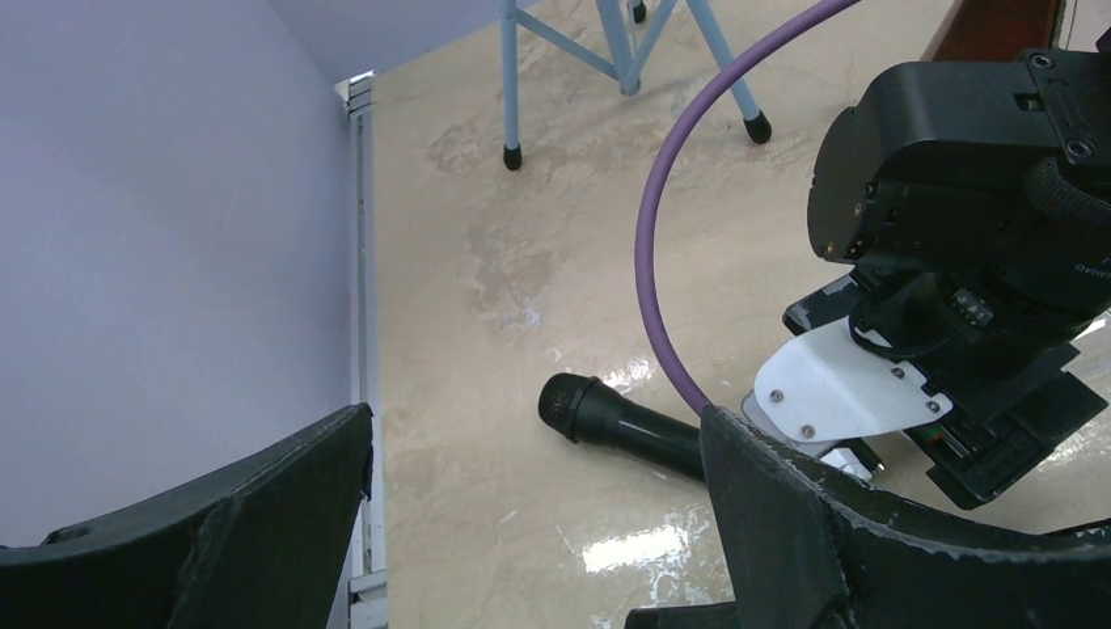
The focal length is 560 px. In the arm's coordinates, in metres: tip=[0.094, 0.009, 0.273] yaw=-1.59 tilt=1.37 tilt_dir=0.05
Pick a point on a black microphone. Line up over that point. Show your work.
Black microphone: at (588, 413)
Spot straight below the gripper: (679, 547)
Gap right in the picture ≈ -0.048 m
Gap up in the picture ≈ 0.084 m
Picture right, in the arm's axes = (cos(yaw), sin(yaw)) = (cos(-1.59), sin(-1.59)) = (-0.019, -1.000)
Picture up, in the arm's axes = (-sin(yaw), cos(yaw)) = (1.000, -0.019)
Move = gap right × picture right + gap up × picture up = -0.048 × (-0.019, -1.000) + 0.084 × (1.000, -0.019) = (0.085, 0.046) m
Goal = tip + move = (0.094, 0.009) + (0.085, 0.046) = (0.179, 0.055) m
Length of the move = √(0.085² + 0.046²) = 0.097 m
Lined up to begin with (within 0.02 m)? 0.097 ≥ 0.02, so no
